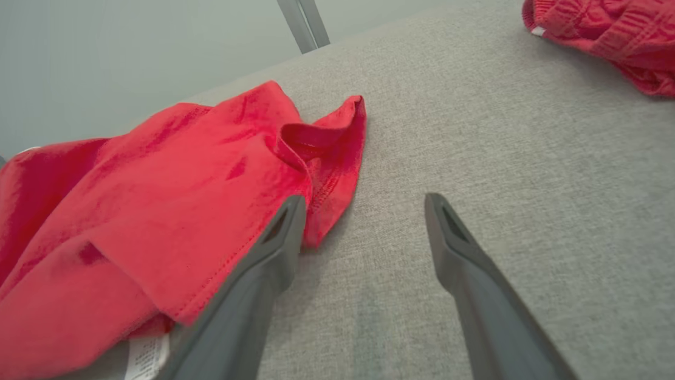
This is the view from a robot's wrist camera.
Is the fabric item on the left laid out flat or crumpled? Crumpled
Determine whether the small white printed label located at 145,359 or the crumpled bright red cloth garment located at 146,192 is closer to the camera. small white printed label
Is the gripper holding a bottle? No, it isn't.
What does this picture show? Two grey gripper fingers reach over a grey fabric-like surface with a crumpled red cloth on the left and another red cloth item at the upper right.
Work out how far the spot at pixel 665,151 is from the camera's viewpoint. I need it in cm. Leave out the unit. 12.9
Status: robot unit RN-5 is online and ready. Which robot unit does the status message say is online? The status message says unit RN-5 is online.
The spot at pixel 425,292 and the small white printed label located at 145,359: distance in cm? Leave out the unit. 14.9
